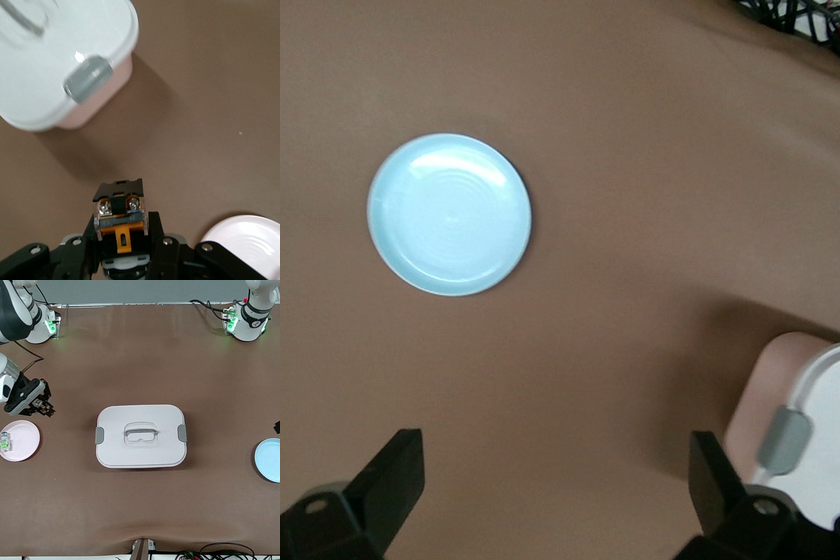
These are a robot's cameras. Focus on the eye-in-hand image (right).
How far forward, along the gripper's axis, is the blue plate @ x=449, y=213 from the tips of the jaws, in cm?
Approx. 37.7 cm
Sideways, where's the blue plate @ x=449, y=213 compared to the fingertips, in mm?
149 mm left
